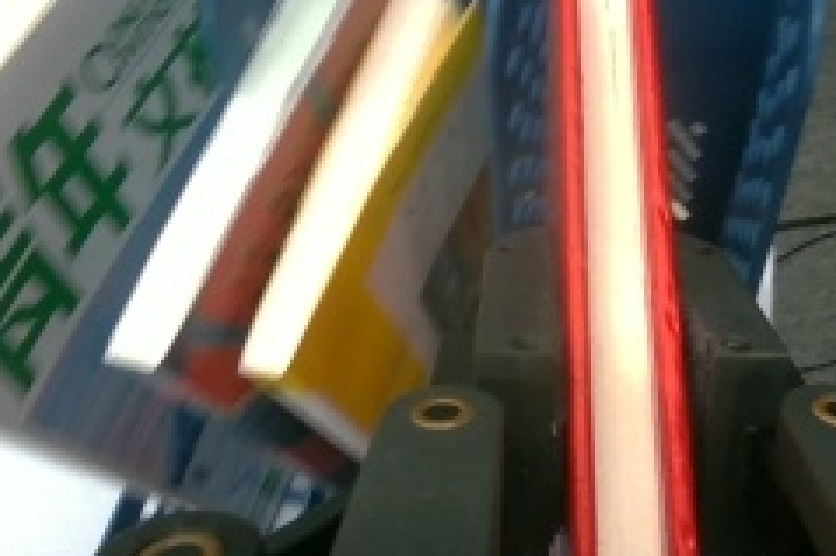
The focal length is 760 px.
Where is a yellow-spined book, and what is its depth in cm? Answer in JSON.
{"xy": [376, 267], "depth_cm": 24.7}
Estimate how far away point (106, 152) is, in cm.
25.8
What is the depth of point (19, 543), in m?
0.413
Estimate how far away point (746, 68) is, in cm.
30.3
